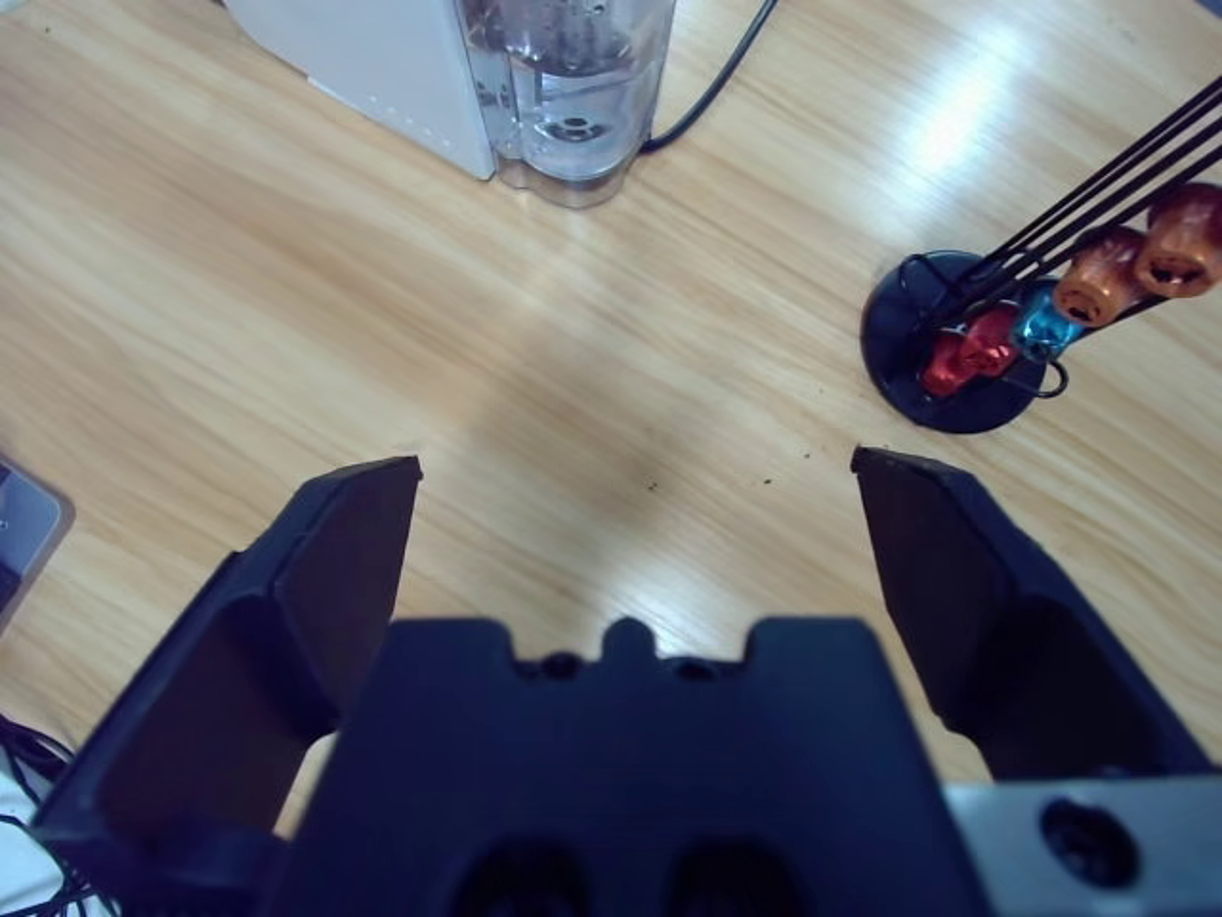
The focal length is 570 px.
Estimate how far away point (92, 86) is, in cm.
32.1
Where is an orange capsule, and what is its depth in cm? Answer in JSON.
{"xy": [1180, 256], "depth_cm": 17.4}
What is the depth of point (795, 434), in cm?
32.7
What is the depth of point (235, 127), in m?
0.324
